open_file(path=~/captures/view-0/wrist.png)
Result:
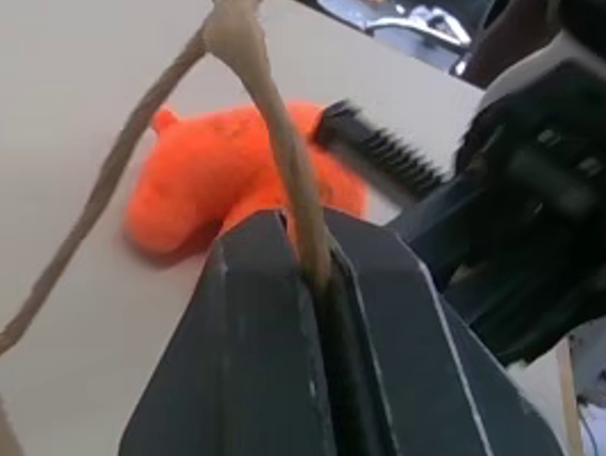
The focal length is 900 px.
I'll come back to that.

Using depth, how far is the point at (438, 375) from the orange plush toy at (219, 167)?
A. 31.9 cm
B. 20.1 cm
A
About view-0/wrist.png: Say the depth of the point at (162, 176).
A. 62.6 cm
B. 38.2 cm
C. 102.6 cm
B
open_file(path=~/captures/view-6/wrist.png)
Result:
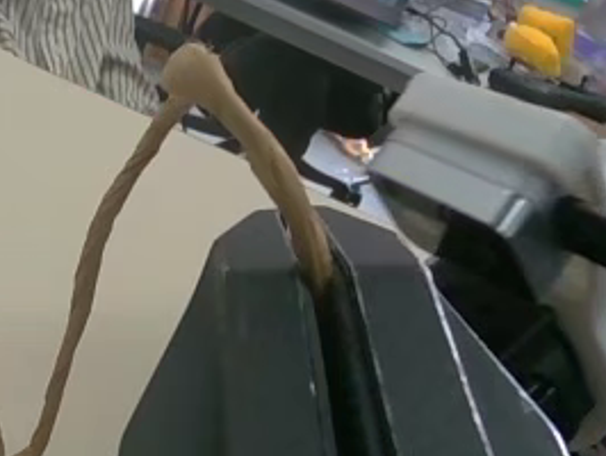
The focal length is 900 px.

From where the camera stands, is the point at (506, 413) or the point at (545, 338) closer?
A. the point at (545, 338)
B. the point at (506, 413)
B
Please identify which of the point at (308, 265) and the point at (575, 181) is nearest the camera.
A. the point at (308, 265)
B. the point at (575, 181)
A
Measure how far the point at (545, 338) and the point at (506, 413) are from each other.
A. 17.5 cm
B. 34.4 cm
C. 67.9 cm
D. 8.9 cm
A
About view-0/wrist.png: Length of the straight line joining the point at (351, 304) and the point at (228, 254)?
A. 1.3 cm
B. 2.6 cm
A
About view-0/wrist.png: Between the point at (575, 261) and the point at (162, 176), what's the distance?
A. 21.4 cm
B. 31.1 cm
A
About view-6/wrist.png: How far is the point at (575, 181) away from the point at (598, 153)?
1.2 cm
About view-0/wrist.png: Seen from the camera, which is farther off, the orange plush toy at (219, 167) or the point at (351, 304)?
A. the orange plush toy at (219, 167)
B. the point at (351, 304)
A
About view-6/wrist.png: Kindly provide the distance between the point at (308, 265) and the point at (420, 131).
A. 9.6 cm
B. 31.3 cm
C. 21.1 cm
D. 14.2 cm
D
